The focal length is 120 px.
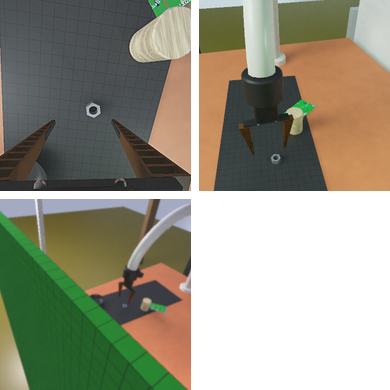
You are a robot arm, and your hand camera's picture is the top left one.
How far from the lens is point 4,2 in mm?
141

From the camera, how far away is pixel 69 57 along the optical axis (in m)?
0.161

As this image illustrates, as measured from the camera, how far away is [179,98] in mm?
190

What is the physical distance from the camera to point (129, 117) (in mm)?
187

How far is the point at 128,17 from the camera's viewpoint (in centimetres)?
15.8

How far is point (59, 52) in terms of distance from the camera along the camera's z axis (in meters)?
0.158

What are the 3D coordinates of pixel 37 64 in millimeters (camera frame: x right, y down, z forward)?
(-78, -42, 159)

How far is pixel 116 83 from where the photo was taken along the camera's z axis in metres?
0.174

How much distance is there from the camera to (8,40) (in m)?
0.150

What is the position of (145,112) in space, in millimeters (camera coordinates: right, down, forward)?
(73, 25, 188)

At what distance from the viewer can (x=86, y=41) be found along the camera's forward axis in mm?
159
